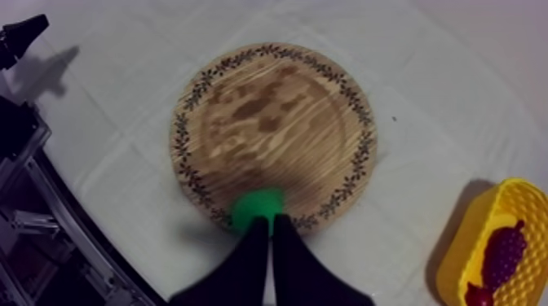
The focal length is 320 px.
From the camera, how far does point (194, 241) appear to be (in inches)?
16.60

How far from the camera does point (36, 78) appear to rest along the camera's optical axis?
47.2 cm

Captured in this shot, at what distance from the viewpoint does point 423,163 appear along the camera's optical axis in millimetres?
467

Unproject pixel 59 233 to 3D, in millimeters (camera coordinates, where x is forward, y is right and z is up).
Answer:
(412, -366, -129)

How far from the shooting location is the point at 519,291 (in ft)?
1.209

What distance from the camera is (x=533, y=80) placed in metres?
0.530

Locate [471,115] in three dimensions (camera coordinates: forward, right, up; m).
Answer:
(0.495, 0.339, 0.071)

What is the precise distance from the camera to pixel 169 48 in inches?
19.46

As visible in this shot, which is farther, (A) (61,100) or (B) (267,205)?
(A) (61,100)

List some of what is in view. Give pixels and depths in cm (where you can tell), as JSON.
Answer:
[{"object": "pear", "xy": [255, 207]}, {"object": "yellow basket", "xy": [457, 251], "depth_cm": 38.5}, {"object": "small red fruit", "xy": [477, 297]}]

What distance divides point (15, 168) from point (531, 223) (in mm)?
907

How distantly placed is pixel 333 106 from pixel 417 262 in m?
0.273

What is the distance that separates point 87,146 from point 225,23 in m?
0.314

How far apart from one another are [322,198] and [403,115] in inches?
7.61

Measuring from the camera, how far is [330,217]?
1.395 ft

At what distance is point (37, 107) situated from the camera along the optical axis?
0.459m

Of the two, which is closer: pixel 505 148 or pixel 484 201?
pixel 484 201

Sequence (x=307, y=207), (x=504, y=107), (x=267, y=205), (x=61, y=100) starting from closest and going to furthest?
(x=267, y=205) → (x=307, y=207) → (x=61, y=100) → (x=504, y=107)
